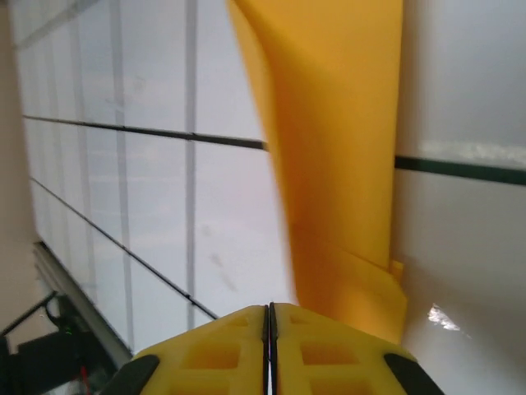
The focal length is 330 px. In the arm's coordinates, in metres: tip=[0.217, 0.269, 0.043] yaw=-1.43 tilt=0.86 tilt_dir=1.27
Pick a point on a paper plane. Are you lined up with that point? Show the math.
Paper plane: pixel (341, 164)
Spot straight below the gripper: (338, 286)
Offset right in the image ≈ 0.001 m
Offset up in the image ≈ 0.043 m
Image right, in the arm's axes = (cos(yaw), sin(yaw)) = (cos(-1.43), sin(-1.43)) = (0.140, -0.990)
Image up, in the arm's axes = (-sin(yaw), cos(yaw)) = (0.990, 0.140)
Move = offset right × image right + offset up × image up = 0.001 × (0.140, -0.990) + 0.043 × (0.990, 0.140) = (0.043, 0.005) m
Target = tip + move = (0.217, 0.269) + (0.043, 0.005) = (0.260, 0.274) m
Distance to move = √(0.043² + 0.005²) = 0.043 m
Lined up (within 0.02 m)? 0.043 ≥ 0.02, so no
